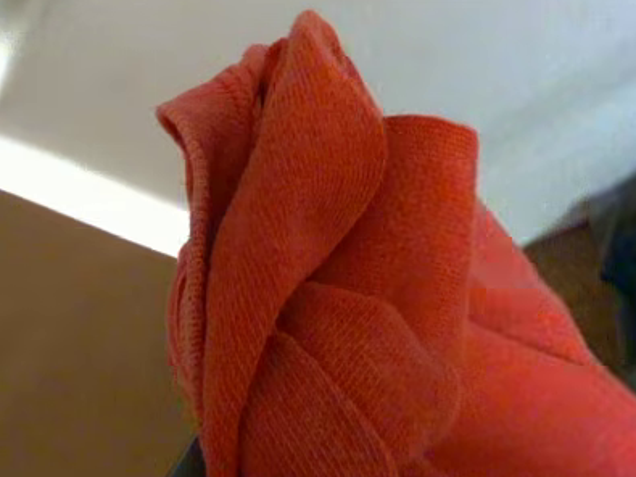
the surface at (166, 13) depth (from camera): 23 centimetres
lens-to-surface at (485, 102) distance: 30 centimetres
straight-line distance the surface at (144, 232) to the surface at (97, 115): 9 centimetres
